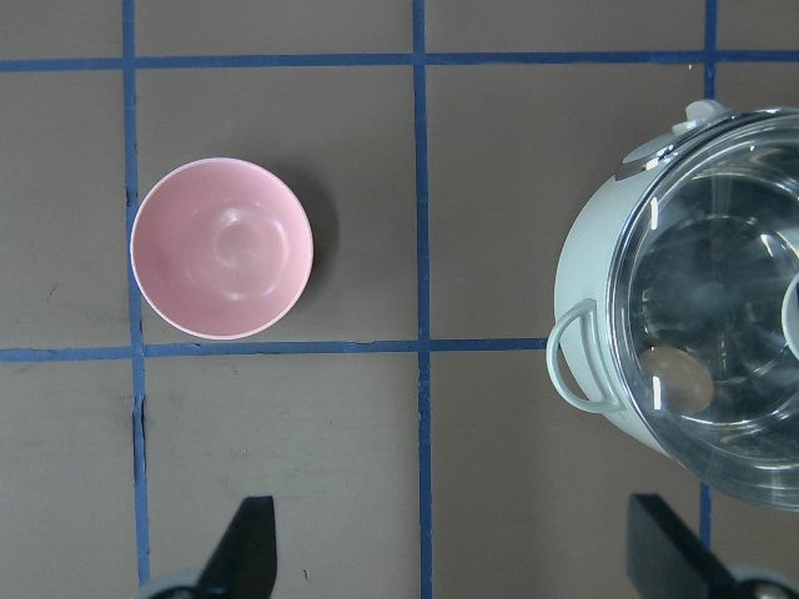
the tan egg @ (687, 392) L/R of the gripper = right
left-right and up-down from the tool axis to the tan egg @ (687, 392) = 0.194 metres to the right, then 0.036 metres down
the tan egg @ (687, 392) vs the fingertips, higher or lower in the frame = higher
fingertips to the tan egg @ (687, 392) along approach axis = 0.256 metres
